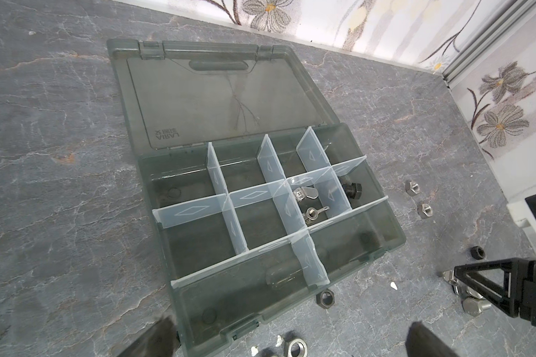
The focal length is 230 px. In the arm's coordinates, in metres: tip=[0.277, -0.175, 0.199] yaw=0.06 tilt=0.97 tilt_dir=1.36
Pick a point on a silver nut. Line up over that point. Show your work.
Silver nut: at (411, 185)
Where the gripper would land: (223, 324)
Error right in the image ≈ 0.312 m
Error up in the image ≈ 0.211 m
Image right, in the arm's axes = (cos(yaw), sin(yaw)) = (cos(0.06), sin(0.06)) = (0.998, 0.060)
Image up, in the arm's axes = (-sin(yaw), cos(yaw)) = (-0.060, 0.998)
Move = error right × image right + error up × image up = 0.312 × (0.998, 0.060) + 0.211 × (-0.060, 0.998) = (0.299, 0.229) m
Goal = tip + move = (0.277, -0.175) + (0.299, 0.229) = (0.576, 0.054) m
Length of the move = √(0.299² + 0.229²) = 0.377 m
Already lined up (within 0.02 m)? 0.377 ≥ 0.02, so no
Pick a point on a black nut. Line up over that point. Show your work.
Black nut: at (327, 302)
Where the gripper would land: (223, 324)
Error right in the image ≈ 0.128 m
Error up in the image ≈ 0.021 m
Image right, in the arm's axes = (cos(yaw), sin(yaw)) = (cos(0.06), sin(0.06)) = (0.998, 0.060)
Image up, in the arm's axes = (-sin(yaw), cos(yaw)) = (-0.060, 0.998)
Move = error right × image right + error up × image up = 0.128 × (0.998, 0.060) + 0.021 × (-0.060, 0.998) = (0.126, 0.029) m
Goal = tip + move = (0.277, -0.175) + (0.126, 0.029) = (0.403, -0.146) m
Length of the move = √(0.126² + 0.029²) = 0.129 m
Already lined up (within 0.02 m)? 0.129 ≥ 0.02, so no
